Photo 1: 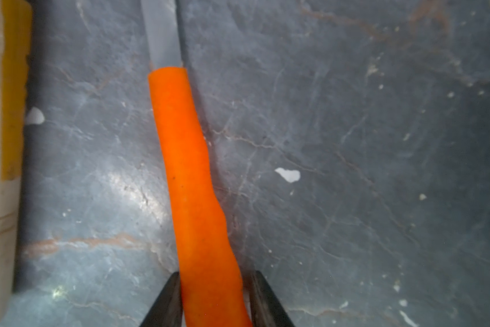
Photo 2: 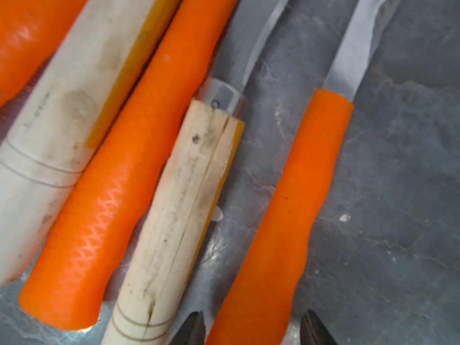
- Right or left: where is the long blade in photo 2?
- Right
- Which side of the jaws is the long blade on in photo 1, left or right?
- Left
